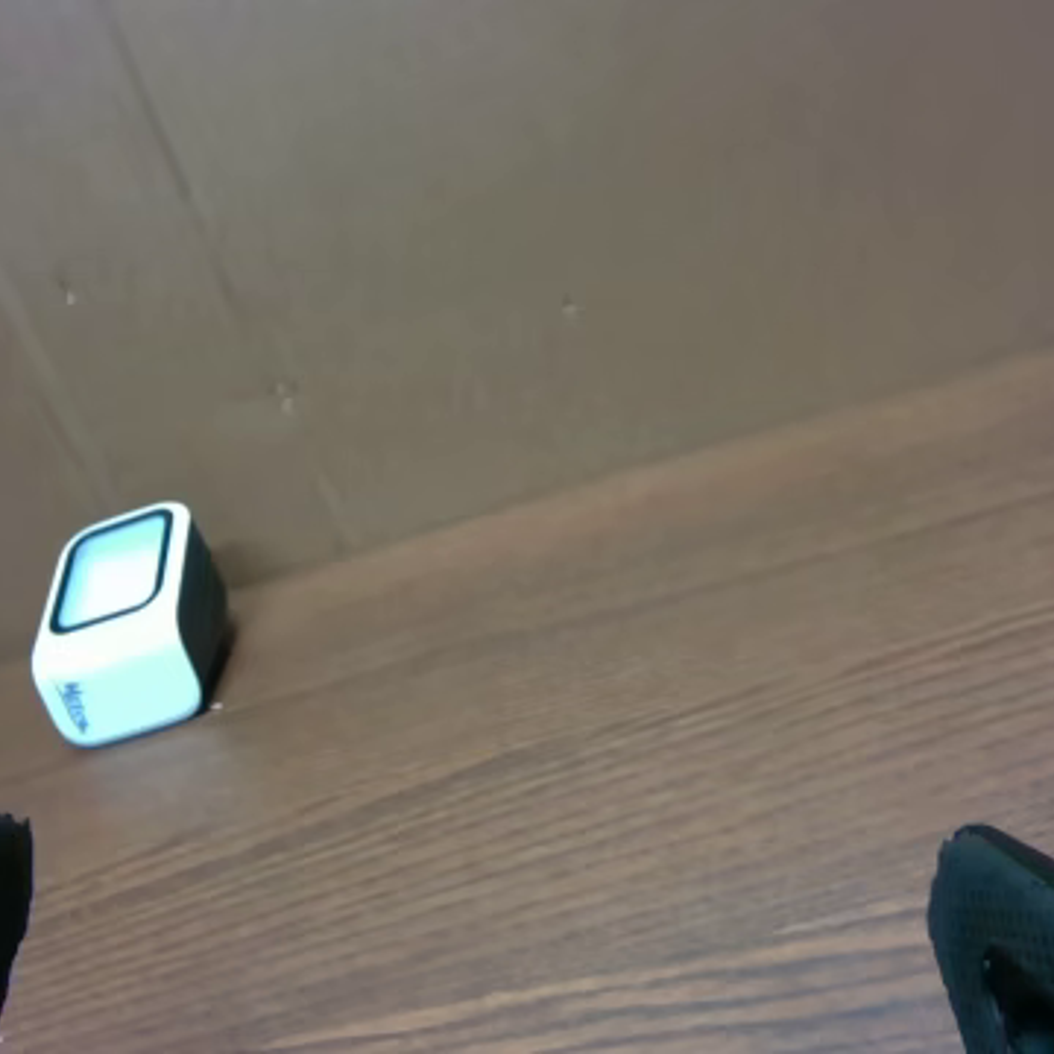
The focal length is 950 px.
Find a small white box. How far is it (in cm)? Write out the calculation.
Location: (130, 648)
Edges: (33, 657), (224, 593)
Span in pixels = sqrt((224 - 33)**2 + (657 - 593)**2) = 201 px
Actual span ~ 11.2 cm
Distance = focal length * actual span / span in pixels = 950 * 11.2 / 201 = 52.9 cm
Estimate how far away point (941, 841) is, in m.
0.298
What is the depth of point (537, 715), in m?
0.425
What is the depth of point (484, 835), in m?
0.369
